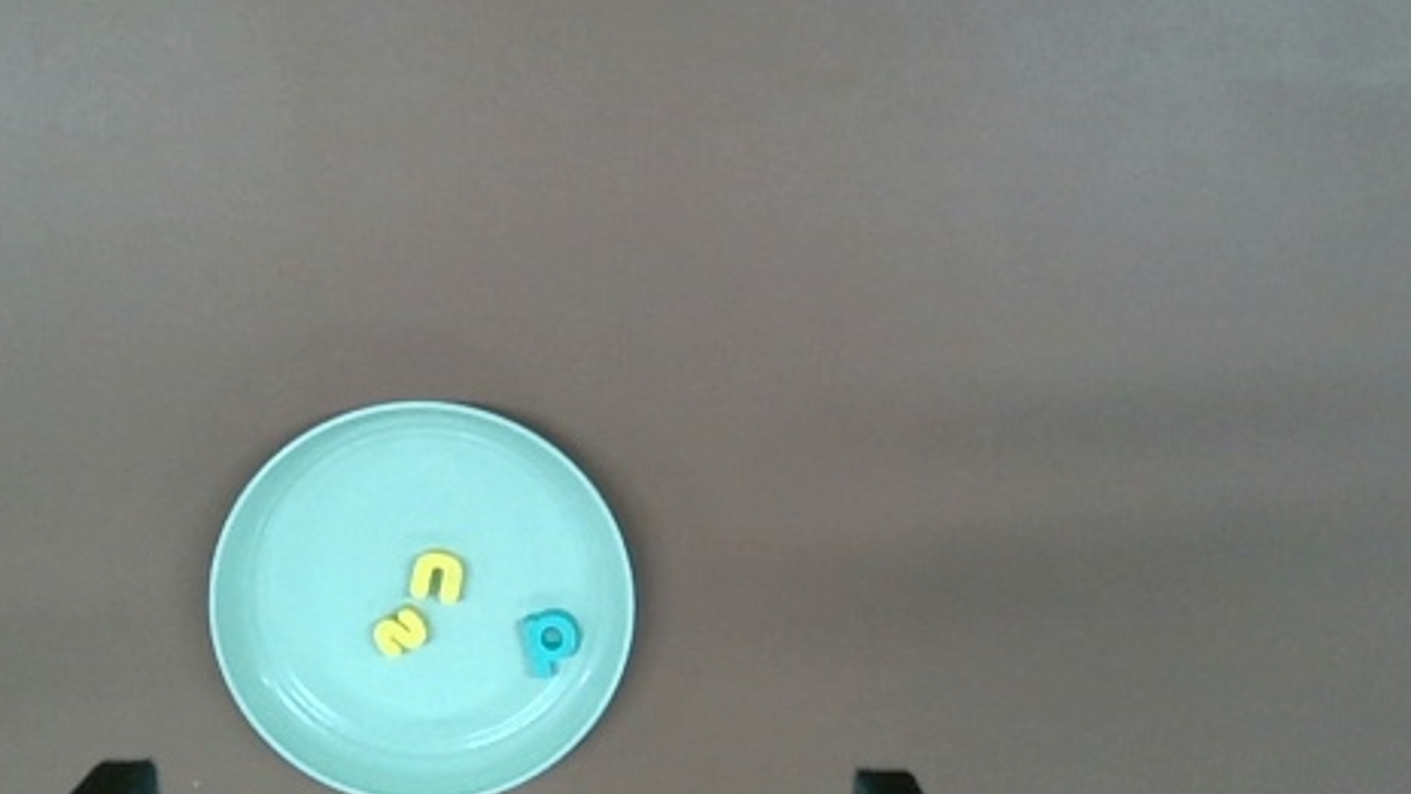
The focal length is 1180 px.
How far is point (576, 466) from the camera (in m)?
0.542
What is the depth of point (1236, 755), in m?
0.599
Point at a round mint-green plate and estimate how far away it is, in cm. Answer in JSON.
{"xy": [481, 704], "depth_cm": 57.6}
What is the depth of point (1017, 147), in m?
0.551
